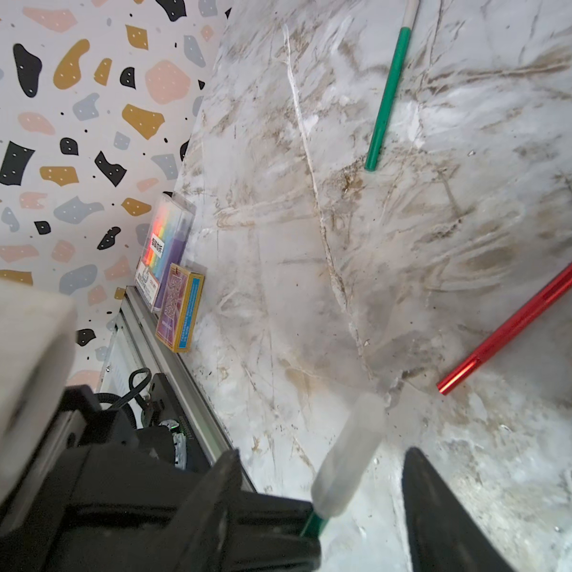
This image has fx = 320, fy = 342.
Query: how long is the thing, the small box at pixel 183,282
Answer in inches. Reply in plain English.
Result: The physical length of the small box at pixel 183,282 comes to roughly 3.5 inches.
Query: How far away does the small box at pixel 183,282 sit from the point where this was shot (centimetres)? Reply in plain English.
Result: From the lens, the small box at pixel 183,282 is about 37.6 centimetres away.
